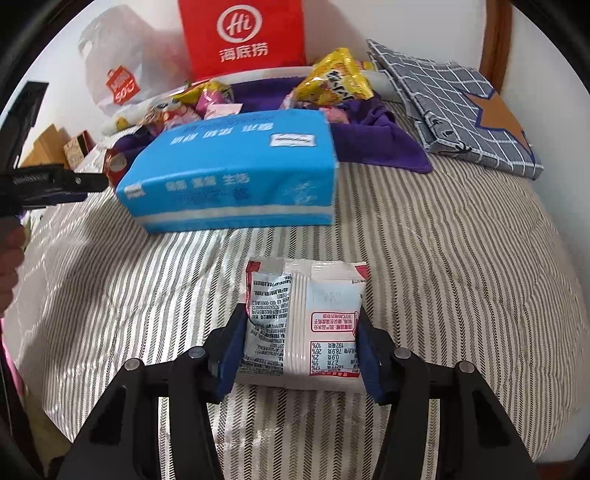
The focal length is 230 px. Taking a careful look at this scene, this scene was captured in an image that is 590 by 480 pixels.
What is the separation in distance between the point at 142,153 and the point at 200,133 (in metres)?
0.055

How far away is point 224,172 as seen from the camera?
0.385 ft

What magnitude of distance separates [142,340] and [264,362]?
9.2 centimetres

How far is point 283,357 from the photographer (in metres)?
0.093

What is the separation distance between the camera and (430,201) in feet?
0.579

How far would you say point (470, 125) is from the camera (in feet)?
0.724

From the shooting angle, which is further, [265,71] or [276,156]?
[265,71]

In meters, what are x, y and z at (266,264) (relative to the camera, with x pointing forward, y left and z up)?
(0.115, 0.017, -0.006)

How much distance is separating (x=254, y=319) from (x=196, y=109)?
28.1 cm

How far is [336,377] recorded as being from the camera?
0.091m

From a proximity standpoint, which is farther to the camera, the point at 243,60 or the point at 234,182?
the point at 243,60

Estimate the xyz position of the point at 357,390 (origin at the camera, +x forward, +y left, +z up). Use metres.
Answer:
(0.097, -0.029, -0.070)

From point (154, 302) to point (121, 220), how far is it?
119 mm

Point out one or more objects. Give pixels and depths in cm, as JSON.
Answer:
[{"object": "white packet", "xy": [302, 325], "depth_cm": 9.9}]

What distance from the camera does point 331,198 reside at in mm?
134

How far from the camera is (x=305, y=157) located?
0.383ft

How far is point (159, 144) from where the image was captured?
13.9 cm

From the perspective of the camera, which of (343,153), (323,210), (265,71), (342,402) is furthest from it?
(265,71)
